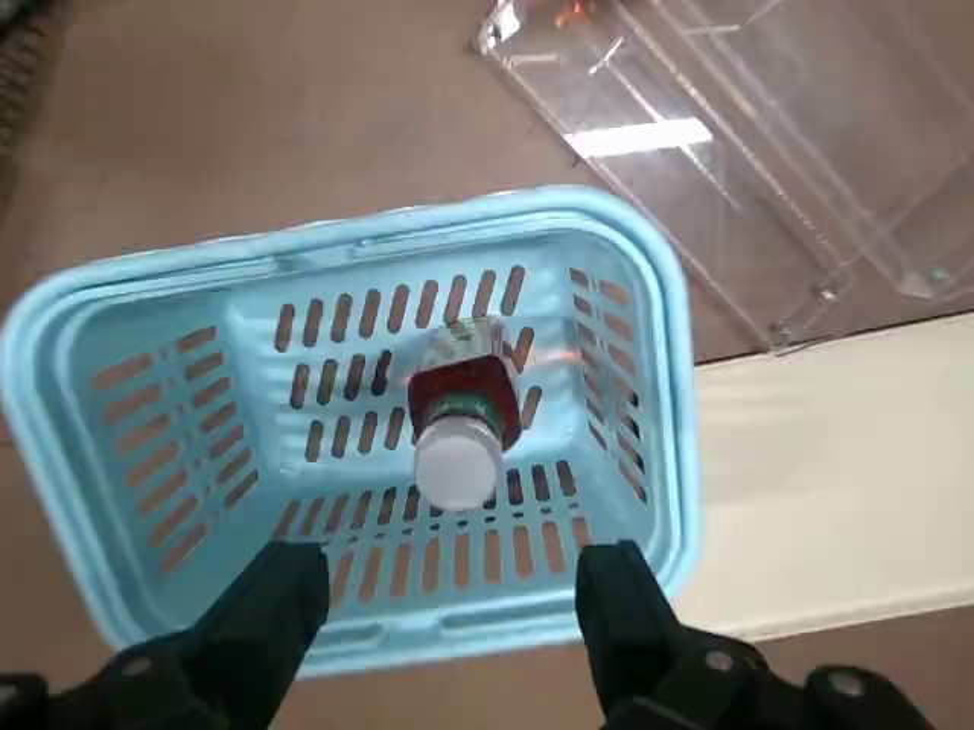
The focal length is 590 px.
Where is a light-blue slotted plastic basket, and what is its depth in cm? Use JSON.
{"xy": [235, 329], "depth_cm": 44.0}
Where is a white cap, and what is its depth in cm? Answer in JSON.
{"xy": [458, 466], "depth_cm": 25.8}
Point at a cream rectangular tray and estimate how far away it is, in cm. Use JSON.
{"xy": [837, 472], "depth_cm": 48.5}
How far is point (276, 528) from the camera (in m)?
0.43
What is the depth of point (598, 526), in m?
0.37
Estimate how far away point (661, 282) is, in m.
0.27
